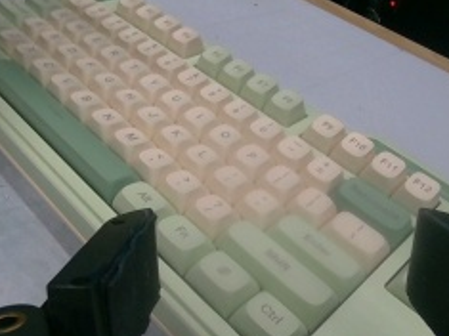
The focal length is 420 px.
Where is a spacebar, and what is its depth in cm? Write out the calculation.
Position in the image: (71, 138)
Edges: (45, 140), (72, 113)
Span in the image = √((72 − 45)² + (140 − 113)²) = 38 px
Physical span ≈ 1.8 cm
Depth = focal length × physical span ÷ span in the image = 420 × 1.8 ÷ 38 = 19.9 cm
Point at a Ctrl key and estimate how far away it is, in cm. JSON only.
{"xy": [270, 327], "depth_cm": 13.8}
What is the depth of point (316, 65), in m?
0.355
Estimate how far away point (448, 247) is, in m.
0.087
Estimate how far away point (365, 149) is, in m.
0.206
